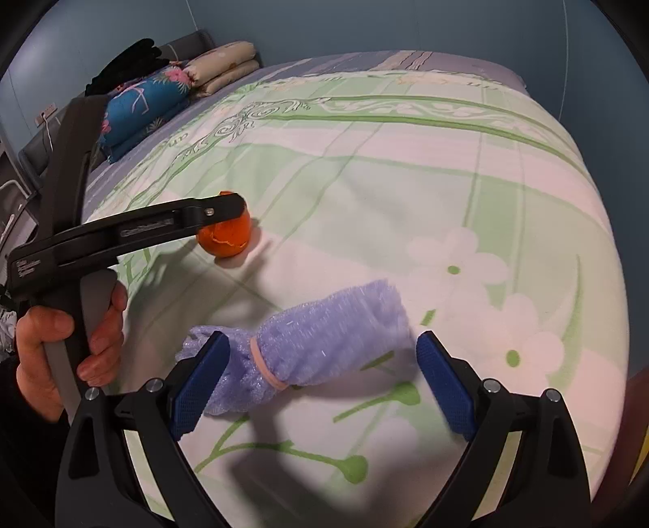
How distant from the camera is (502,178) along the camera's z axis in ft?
0.542

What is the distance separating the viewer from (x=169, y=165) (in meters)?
0.415

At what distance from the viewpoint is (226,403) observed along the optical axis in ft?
0.357

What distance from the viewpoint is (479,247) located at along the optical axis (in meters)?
0.142

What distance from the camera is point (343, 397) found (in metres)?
0.112

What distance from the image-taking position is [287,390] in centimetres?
12.1

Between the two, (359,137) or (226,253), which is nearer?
(226,253)

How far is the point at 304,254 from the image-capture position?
184 millimetres

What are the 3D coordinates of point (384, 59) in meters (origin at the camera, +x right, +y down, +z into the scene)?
(0.271, -0.907, 0.807)

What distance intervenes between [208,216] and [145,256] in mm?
165

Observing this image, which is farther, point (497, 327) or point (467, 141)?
point (467, 141)

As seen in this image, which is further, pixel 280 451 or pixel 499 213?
pixel 499 213

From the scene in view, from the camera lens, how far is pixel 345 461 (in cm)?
9.0

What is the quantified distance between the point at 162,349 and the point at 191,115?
47.61 inches

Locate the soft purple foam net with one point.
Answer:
(320,345)

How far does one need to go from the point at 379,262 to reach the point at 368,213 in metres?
0.051

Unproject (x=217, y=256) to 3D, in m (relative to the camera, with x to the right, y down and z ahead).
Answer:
(-0.094, -0.007, 0.207)

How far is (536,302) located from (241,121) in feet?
1.797
